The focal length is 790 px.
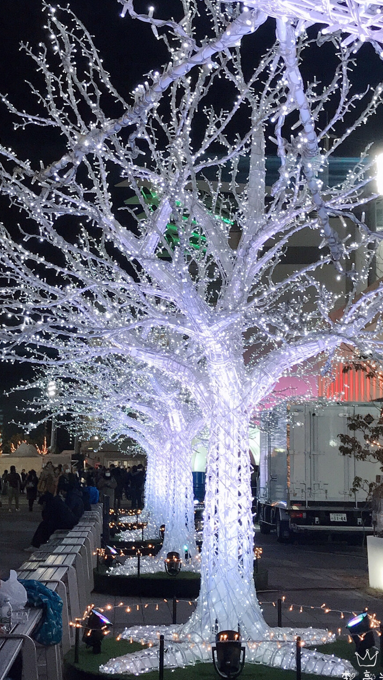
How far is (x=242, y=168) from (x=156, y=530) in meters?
10.6

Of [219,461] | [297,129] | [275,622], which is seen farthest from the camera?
[297,129]

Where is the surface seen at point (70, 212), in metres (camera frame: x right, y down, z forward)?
(-1.16, -1.23, 7.61)

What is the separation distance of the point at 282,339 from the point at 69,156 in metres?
2.87

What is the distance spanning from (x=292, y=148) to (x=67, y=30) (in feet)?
14.6

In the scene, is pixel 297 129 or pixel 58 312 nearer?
pixel 58 312

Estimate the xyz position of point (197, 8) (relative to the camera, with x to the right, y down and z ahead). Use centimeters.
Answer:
(6, -366, 872)

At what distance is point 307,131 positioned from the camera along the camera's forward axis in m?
5.41

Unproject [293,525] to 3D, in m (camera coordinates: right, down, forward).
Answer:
(2.60, 4.77, 20.35)

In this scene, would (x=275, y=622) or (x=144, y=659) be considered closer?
(x=144, y=659)

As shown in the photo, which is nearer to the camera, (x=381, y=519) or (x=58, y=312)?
(x=58, y=312)

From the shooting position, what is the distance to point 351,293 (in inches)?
296

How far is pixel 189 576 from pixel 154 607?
1.45 meters

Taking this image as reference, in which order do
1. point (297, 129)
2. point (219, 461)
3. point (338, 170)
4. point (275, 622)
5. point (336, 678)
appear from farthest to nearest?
point (338, 170), point (297, 129), point (275, 622), point (219, 461), point (336, 678)

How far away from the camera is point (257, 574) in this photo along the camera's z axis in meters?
13.0

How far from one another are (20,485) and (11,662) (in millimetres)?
35156

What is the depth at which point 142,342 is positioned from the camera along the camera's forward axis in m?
8.39

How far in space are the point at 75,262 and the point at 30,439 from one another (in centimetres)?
6867

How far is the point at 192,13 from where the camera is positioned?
769 cm

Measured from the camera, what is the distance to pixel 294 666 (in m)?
7.12

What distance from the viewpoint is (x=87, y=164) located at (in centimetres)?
815

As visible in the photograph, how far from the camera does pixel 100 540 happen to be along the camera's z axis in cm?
1602

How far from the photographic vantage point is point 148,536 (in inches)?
725
